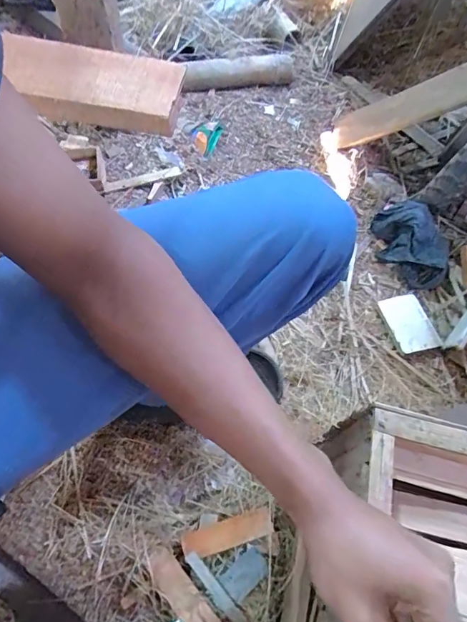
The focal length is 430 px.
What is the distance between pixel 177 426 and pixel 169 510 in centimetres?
12.0

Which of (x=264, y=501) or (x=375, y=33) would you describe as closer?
(x=264, y=501)

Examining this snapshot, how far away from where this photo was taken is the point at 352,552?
284 mm

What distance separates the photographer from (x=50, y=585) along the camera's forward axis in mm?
606

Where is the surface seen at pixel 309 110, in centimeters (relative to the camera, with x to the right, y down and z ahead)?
(21.7, -57.7, 122.0)

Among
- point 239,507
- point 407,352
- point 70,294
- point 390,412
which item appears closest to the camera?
point 70,294

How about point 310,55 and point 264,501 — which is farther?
point 310,55

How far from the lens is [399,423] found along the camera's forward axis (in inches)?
17.86

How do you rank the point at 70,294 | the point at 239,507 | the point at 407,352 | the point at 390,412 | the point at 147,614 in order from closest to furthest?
the point at 70,294, the point at 390,412, the point at 147,614, the point at 239,507, the point at 407,352

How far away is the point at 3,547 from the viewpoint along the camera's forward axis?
623 millimetres

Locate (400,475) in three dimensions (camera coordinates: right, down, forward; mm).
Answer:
(177, 175, 470)

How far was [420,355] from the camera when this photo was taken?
851mm

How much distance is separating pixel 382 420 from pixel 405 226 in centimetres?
60.7

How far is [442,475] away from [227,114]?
1007 millimetres

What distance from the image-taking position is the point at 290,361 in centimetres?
78.9

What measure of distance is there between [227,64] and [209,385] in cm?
111.7

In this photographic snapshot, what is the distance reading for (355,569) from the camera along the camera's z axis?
280 mm

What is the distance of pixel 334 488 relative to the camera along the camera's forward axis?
30.9 centimetres

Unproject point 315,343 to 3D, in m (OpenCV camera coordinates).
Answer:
(0.154, 0.060, 0.823)

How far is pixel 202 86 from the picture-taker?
1.223 metres

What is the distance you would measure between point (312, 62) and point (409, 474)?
127.6 cm

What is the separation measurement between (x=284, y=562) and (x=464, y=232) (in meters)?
0.861
